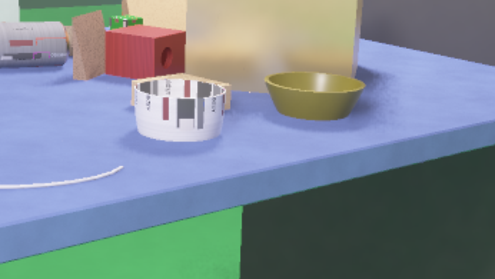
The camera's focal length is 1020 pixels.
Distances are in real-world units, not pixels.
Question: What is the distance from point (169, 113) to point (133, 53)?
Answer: 11 in

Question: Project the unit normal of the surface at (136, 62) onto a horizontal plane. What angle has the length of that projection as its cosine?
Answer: 0 deg

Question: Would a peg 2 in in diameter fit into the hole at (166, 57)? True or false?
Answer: False

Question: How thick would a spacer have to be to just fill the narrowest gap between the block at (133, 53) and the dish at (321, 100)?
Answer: 6 in

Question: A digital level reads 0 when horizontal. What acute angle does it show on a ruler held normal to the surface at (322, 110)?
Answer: 27 deg

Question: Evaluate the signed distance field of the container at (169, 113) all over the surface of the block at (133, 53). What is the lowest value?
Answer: 7 in

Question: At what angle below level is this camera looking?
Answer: 14 deg

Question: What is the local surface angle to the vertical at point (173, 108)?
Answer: 1 deg

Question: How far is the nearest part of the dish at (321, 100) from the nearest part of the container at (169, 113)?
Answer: 3 in

